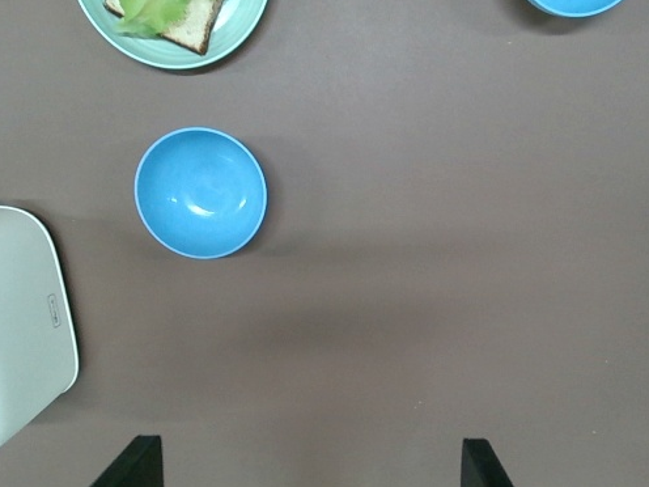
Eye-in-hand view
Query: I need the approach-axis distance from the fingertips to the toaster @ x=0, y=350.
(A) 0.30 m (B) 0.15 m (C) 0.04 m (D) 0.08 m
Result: (A) 0.30 m
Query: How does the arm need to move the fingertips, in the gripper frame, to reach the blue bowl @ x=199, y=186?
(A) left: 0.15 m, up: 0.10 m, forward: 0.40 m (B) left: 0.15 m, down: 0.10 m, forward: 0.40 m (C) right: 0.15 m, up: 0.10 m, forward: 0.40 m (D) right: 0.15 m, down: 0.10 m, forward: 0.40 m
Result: (A) left: 0.15 m, up: 0.10 m, forward: 0.40 m
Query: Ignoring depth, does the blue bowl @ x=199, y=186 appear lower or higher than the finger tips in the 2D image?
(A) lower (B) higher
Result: (B) higher
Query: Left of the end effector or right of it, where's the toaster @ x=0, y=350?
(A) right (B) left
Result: (B) left
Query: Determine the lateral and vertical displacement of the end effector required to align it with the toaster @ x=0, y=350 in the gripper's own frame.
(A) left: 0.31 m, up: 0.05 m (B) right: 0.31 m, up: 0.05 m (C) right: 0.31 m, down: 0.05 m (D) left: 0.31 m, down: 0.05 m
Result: (D) left: 0.31 m, down: 0.05 m
